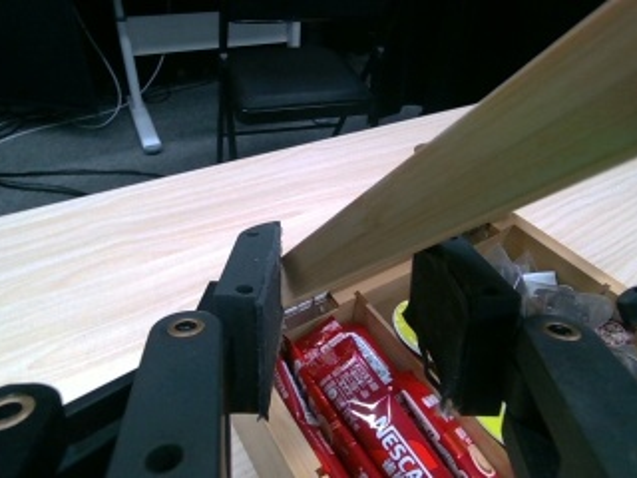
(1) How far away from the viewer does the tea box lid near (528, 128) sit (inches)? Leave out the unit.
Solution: 1.9
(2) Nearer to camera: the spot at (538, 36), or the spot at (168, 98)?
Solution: spot at (538, 36)
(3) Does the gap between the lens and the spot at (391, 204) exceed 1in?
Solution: yes
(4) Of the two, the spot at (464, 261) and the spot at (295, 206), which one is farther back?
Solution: spot at (295, 206)
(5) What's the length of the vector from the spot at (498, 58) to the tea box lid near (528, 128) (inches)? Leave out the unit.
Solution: 65.0
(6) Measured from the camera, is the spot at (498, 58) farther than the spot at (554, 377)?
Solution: yes
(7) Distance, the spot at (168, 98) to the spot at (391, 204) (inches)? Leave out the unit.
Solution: 88.2
